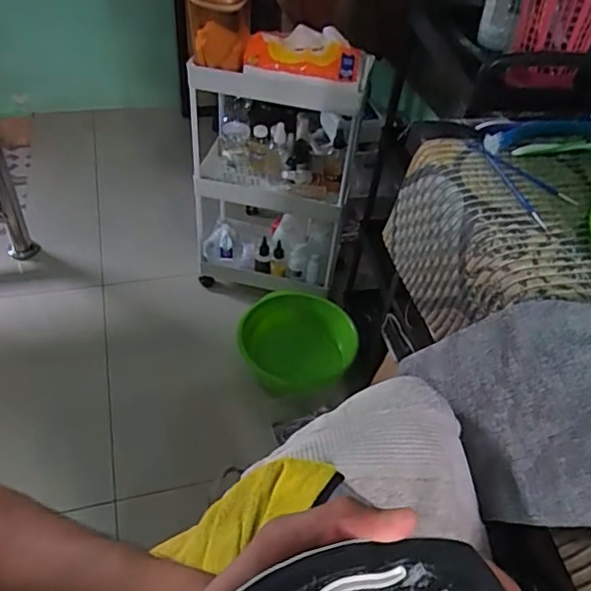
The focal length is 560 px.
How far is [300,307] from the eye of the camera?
54.20 inches

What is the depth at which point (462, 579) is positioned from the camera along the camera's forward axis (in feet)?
0.752

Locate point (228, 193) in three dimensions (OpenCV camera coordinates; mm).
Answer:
(-164, -249, 1354)

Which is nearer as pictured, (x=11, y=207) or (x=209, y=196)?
(x=209, y=196)

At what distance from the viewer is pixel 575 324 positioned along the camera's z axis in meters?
0.483

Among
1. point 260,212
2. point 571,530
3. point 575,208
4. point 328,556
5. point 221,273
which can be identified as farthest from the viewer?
point 260,212

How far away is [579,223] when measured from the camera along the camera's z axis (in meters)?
0.600

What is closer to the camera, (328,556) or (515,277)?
(328,556)

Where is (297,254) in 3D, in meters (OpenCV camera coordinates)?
(0.006, -0.107, 1.433)

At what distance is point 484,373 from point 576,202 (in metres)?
0.230

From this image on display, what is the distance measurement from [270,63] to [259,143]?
322 mm

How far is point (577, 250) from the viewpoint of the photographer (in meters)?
0.570

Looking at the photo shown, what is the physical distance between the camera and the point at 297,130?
4.455ft

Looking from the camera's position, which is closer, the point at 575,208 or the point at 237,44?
the point at 575,208

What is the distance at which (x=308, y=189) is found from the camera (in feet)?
4.341

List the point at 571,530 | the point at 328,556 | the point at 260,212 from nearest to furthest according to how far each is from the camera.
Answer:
the point at 328,556, the point at 571,530, the point at 260,212

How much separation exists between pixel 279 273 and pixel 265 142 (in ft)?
1.104

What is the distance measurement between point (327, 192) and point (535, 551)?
919 millimetres

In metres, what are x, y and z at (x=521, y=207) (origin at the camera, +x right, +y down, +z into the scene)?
(0.248, -0.097, 0.609)

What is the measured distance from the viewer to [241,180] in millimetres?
1410

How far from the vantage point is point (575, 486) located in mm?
464

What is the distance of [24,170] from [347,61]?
190.6 cm

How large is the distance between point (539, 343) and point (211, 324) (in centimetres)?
114.7
